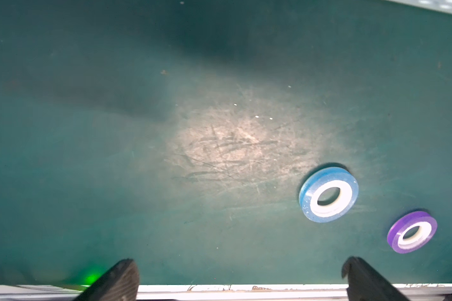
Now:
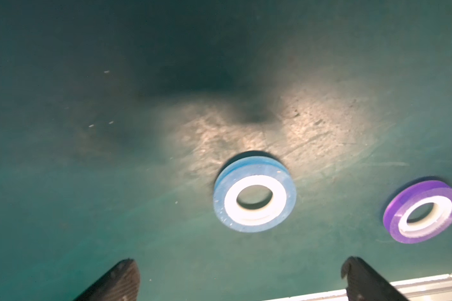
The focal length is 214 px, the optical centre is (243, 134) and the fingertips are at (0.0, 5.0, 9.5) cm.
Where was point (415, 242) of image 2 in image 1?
[402, 253]
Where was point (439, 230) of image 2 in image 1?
[418, 246]
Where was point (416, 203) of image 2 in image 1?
[413, 224]
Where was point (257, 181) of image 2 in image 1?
[338, 185]
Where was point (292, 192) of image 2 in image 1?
[354, 199]
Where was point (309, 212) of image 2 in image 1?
[350, 216]
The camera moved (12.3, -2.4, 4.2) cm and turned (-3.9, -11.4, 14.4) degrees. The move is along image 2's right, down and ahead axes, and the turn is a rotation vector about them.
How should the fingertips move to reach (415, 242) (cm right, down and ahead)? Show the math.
Match in image 1: (402, 253)
Lens distortion: small
Without the rotation = (402, 253) rotated by (3.9, 11.4, -14.4) degrees = (503, 201)
Parallax in x = 503 - 415 = 88 px
Pixels from centre = 503 - 243 = 260 px
Depth = (focal length × move right - pixels from centre × move ahead) / parallax = (214 × 12.3 - 260 × 4.2) / 88 = (2632.2 - 1092) / 88 = 1540.2 / 88 = 17.5 cm
Right of the camera ≈ 14.1 cm
Down from the camera ≈ 8.3 cm
From the fingertips = (right, down, depth) - fingertips = (14.1, 8.3, 17.5) - (0.0, 5.0, 9.5) = (14.1, 3.3, 8.0) cm
Between the fingers? no
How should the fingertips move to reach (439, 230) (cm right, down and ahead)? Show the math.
Match in image 1: (418, 246)
Lens distortion: small
Without the rotation = (418, 246) rotated by (3.9, 11.4, -14.4) degrees = (524, 190)
Parallax in x = 524 - 439 = 85 px
Pixels from centre = 524 - 243 = 281 px
Depth = (focal length × move right - pixels from centre × move ahead) / parallax = (214 × 12.3 - 281 × 4.2) / 85 = (2632.2 - 1180.2) / 85 = 1452 / 85 = 17.1 cm
Right of the camera ≈ 15.8 cm
Down from the camera ≈ 7.1 cm
From the fingertips = (right, down, depth) - fingertips = (15.8, 7.1, 17.1) - (0.0, 5.0, 9.5) = (15.8, 2.1, 7.6) cm
Between the fingers? no
